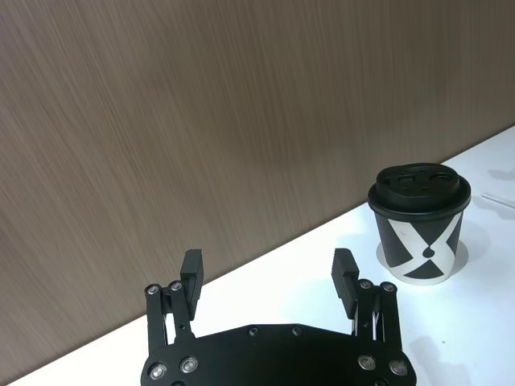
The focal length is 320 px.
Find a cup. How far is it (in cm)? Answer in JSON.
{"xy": [419, 200], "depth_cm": 27.7}
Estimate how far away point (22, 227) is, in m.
0.32
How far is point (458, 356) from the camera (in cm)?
25.2
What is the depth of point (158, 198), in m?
0.36
